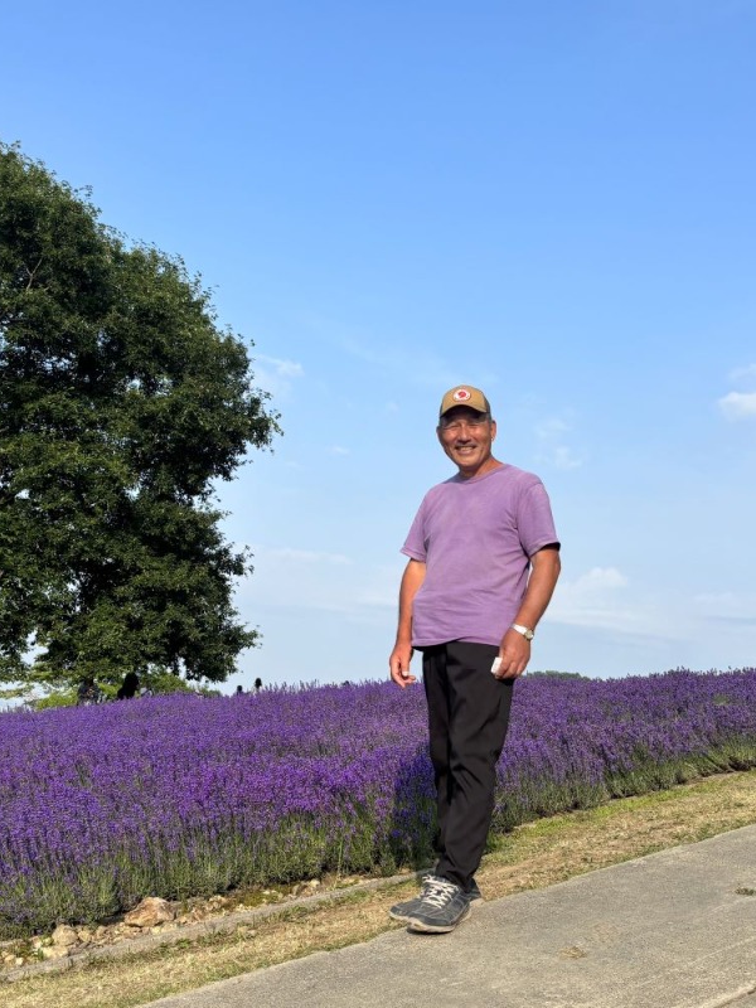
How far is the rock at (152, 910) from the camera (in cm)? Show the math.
Edge pixels: (123, 919), (173, 906)
Physical size ≈ 24.2 cm
Size in the image = √((173 - 123)² + (919 - 906)²) = 52 px
Focal length ≈ 990 px
Depth = focal length · physical size / size in the image = 990 · 24.2 / 52 = 460.7 cm
